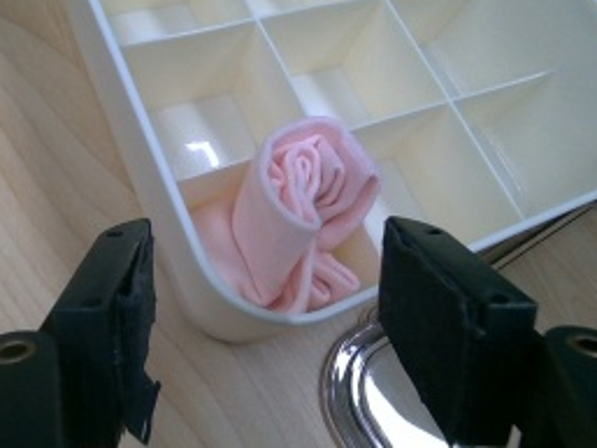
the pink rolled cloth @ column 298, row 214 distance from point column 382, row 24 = 11.8 centimetres
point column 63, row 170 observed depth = 20.1 centimetres
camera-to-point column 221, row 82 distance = 22.9 centimetres
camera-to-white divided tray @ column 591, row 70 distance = 23.2 centimetres
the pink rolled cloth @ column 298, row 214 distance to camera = 16.0 centimetres
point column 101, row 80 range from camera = 19.3 centimetres
